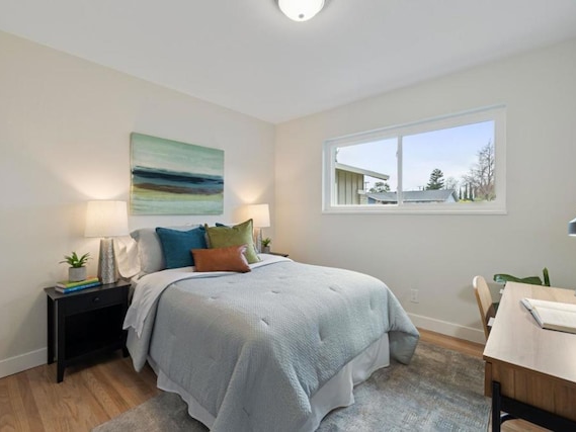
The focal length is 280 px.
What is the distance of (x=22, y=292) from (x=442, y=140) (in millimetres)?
3802

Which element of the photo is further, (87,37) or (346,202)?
(346,202)

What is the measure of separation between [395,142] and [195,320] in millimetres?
2651

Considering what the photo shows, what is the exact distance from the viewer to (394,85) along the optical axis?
2.83m

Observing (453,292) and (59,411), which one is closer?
(59,411)

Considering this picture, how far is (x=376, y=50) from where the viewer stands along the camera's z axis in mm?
2209

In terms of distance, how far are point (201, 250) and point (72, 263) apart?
3.11ft

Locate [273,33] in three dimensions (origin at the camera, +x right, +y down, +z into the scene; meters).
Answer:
(-0.10, -1.30, 2.02)

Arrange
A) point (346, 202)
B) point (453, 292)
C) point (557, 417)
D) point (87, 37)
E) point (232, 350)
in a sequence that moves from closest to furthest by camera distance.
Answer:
point (557, 417) < point (232, 350) < point (87, 37) < point (453, 292) < point (346, 202)

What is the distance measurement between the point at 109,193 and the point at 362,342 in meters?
2.43

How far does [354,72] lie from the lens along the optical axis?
8.41 ft

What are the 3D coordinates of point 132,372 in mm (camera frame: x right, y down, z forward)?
(-1138, 1147, 2071)

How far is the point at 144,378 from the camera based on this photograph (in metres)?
2.00

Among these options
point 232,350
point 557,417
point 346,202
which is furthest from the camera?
point 346,202

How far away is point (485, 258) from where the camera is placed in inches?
96.4

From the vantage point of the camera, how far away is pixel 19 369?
6.86 feet

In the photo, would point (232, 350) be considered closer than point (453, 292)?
Yes

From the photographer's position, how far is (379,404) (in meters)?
1.71

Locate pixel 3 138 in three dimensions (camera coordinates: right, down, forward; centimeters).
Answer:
(-204, -56, 204)

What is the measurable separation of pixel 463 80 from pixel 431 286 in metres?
1.93

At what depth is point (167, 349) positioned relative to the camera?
172 cm

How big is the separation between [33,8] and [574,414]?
10.6 feet

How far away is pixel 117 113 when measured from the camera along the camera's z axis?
8.49 ft
